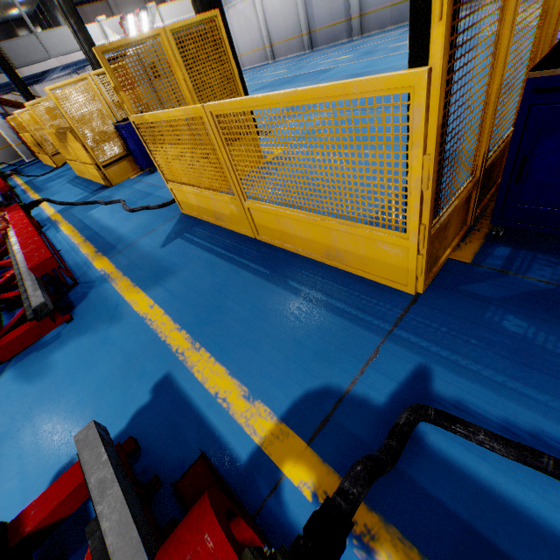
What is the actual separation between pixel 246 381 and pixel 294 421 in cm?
48

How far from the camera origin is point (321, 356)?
2.06 meters

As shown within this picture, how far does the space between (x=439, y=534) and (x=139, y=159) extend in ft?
27.9

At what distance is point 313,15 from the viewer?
18.4 meters

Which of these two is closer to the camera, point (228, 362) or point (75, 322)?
point (228, 362)

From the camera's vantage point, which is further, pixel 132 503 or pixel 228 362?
pixel 228 362

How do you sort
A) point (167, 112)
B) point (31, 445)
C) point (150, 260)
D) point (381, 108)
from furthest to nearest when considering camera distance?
point (381, 108) > point (150, 260) > point (167, 112) > point (31, 445)

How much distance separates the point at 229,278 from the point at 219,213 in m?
1.23

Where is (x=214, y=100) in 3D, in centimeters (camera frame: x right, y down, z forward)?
(-107, -295, 459)

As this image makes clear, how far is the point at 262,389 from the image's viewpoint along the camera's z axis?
200 centimetres

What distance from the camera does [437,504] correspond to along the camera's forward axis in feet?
4.34

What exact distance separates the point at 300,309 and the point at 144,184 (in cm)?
604

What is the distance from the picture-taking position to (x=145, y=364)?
8.14ft

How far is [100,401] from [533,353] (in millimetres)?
3131

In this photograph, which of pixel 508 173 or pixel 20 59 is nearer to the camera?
pixel 508 173

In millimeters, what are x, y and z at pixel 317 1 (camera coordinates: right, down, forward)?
(2359, -17682, 17766)

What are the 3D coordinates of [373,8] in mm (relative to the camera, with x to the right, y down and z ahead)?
(5346, -15586, 16062)

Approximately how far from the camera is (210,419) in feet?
6.37

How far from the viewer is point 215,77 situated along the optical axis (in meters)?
4.48

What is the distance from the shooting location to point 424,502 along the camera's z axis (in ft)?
4.40

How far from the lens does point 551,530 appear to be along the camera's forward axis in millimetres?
1173

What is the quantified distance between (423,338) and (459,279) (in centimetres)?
65

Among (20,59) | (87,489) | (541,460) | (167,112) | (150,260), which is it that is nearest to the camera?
(541,460)
